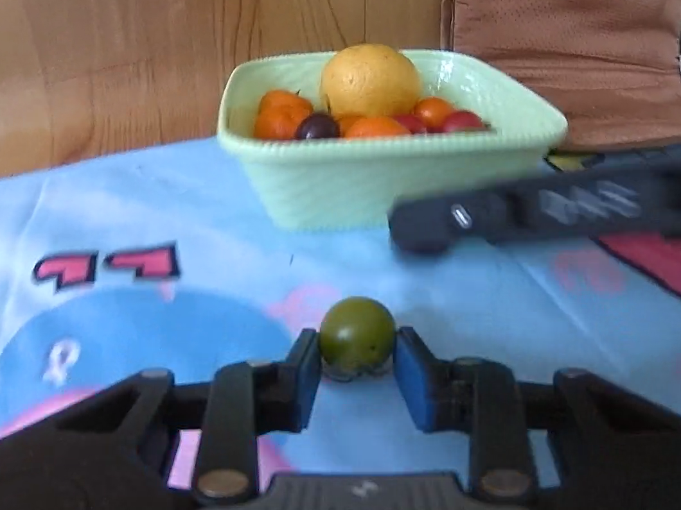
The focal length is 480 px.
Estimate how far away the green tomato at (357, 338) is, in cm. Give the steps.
Real size ≈ 2.6 cm
Endpoints: (349, 297), (365, 376)
Apparent size = √((365 − 349)² + (376 − 297)²) = 81 px
Distance = focal length × real size ÷ apparent size = 480 × 2.6 ÷ 81 = 15.4 cm
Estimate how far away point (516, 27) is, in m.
0.394
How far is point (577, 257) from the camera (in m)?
0.214
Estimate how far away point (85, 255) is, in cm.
20.5
